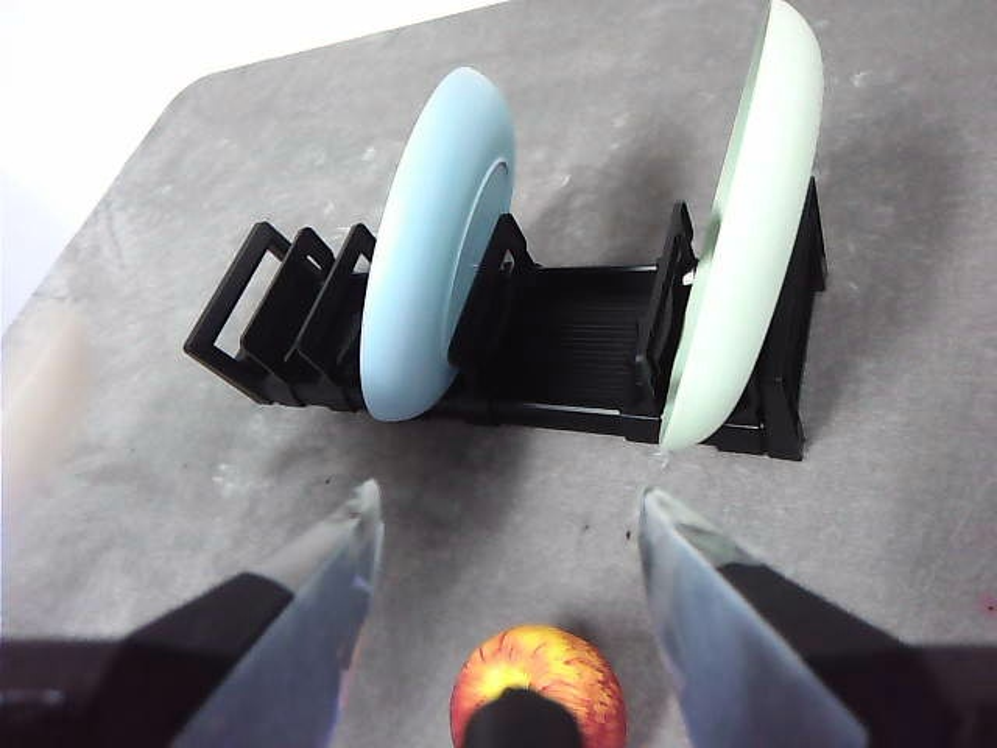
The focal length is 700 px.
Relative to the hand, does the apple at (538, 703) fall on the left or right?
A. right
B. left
A.
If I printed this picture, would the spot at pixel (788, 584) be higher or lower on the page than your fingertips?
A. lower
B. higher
A.
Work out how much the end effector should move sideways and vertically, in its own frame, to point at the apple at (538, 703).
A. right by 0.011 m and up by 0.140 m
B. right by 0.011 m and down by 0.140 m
B.
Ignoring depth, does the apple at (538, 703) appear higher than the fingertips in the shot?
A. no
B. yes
A.
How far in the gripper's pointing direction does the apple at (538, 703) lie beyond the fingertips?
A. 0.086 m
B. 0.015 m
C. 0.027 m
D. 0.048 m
A.
